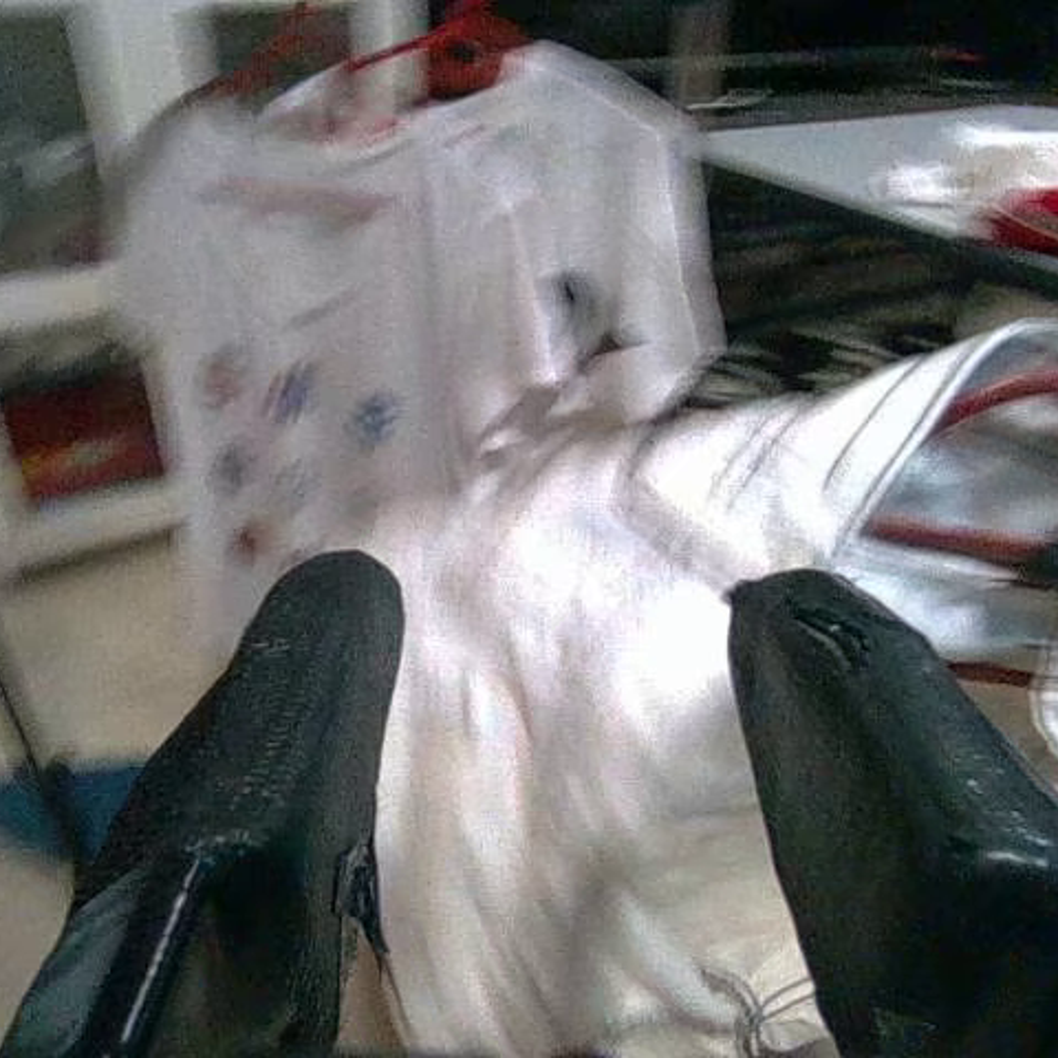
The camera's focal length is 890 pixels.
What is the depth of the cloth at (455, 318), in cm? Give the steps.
True span ≈ 49.3 cm
Opposite edges: (167, 387), (707, 258)
Span in pixels = √((707 - 167)² + (387 - 258)²) = 555 px
Distance = focal length × true span / span in pixels = 890 × 49.3 / 555 = 79.1 cm
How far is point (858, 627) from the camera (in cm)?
7.9
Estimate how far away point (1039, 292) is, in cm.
72.6
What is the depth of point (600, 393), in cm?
78.3
